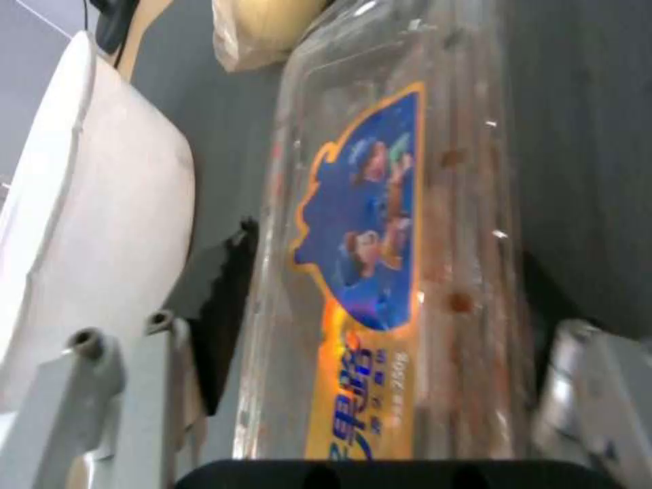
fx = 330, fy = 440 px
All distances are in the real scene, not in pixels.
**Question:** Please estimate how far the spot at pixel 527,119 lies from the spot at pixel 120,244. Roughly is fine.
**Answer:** around 0.23 meters

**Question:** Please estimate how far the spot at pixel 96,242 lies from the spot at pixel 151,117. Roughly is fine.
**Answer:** around 0.09 meters

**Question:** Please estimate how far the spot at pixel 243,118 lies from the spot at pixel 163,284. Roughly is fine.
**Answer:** around 0.11 meters

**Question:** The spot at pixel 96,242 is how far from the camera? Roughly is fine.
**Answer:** around 0.20 meters

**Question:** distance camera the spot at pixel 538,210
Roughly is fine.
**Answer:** around 0.12 meters

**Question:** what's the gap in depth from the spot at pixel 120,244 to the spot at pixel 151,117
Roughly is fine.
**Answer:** around 0.05 meters

